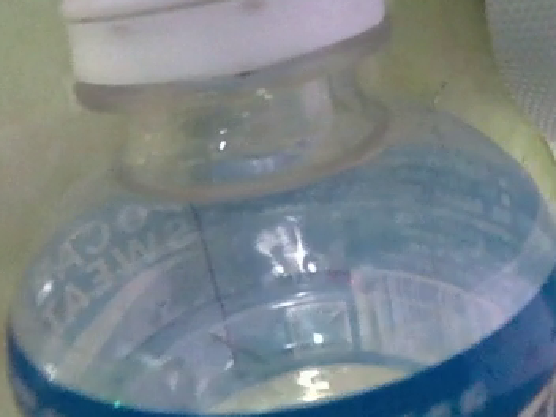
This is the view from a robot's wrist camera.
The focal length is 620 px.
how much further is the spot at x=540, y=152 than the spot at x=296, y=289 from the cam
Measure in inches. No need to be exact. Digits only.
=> 4
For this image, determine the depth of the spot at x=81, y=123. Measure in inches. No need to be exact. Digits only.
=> 3
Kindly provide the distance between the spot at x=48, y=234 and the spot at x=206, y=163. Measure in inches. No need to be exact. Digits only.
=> 1
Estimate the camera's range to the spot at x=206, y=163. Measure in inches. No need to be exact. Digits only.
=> 3
